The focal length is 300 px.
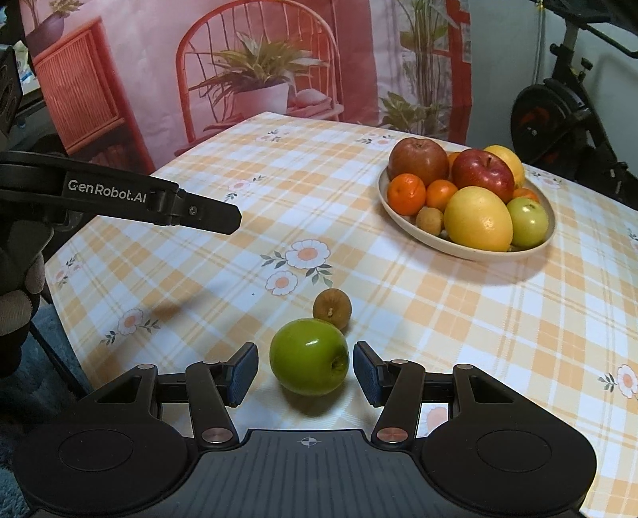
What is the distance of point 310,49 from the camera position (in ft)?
1.91

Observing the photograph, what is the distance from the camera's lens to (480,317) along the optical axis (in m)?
0.19

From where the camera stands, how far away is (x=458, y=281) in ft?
0.72

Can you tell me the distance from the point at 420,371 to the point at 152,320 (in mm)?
229

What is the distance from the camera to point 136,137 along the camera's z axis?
1.921 feet

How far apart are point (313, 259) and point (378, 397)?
17.6 centimetres

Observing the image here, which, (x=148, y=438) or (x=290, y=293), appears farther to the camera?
(x=290, y=293)

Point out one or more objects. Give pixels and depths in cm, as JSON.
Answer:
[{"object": "glossy round green apple", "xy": [309, 362], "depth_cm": 12.9}]

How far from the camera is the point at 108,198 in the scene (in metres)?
0.09

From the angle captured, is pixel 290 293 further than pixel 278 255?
No

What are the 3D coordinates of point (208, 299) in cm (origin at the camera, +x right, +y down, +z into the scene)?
(-8.4, 1.7, 24.6)

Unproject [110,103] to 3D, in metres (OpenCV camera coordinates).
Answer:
(-0.465, -0.417, 0.497)

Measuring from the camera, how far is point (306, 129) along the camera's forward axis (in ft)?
1.65

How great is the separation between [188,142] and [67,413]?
29.86 inches

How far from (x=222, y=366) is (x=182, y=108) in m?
0.72

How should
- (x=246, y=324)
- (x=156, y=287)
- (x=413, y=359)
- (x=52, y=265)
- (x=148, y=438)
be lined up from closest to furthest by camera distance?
(x=148, y=438) → (x=413, y=359) → (x=246, y=324) → (x=156, y=287) → (x=52, y=265)

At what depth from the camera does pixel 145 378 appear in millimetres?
77

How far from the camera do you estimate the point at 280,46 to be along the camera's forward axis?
1.827 feet
